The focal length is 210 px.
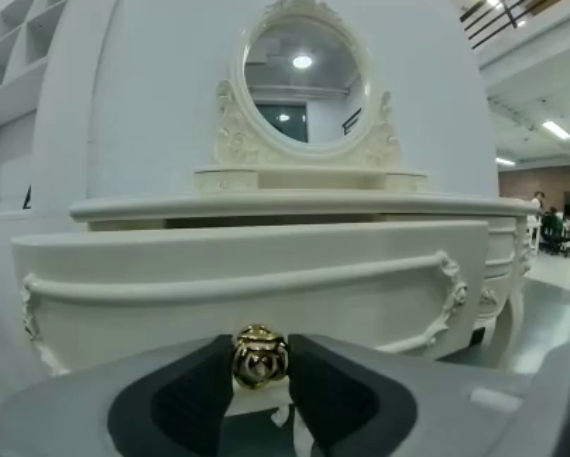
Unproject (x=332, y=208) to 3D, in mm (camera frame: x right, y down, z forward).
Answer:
(65, -28, 294)

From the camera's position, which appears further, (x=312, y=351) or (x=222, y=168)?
(x=222, y=168)

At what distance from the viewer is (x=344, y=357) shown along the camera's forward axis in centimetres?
8.2

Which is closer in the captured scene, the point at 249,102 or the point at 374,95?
the point at 249,102

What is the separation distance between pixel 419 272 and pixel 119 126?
93.1 cm

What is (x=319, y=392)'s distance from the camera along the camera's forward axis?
0.081 m

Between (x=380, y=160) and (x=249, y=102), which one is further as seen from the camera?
(x=380, y=160)

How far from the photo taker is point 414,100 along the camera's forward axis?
740 mm

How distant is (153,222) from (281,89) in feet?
2.198

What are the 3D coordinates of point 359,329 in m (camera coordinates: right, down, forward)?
(0.052, 0.069, 0.138)

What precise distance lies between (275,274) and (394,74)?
3.239 ft

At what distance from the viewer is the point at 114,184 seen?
62.2cm

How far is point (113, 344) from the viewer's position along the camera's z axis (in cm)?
10.5

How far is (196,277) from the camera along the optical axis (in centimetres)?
11.8

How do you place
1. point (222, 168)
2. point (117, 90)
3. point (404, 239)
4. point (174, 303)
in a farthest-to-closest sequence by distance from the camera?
1. point (117, 90)
2. point (222, 168)
3. point (404, 239)
4. point (174, 303)

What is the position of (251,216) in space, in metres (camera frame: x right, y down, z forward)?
(-0.044, -0.016, 0.281)

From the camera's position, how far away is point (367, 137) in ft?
2.316

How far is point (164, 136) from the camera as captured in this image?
63.5 centimetres

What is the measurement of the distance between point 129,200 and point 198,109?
21.67 inches

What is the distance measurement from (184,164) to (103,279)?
64.1cm

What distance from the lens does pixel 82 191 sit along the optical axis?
578 mm

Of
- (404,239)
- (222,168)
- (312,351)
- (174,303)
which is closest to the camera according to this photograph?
(312,351)

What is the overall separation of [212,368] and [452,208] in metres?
0.406
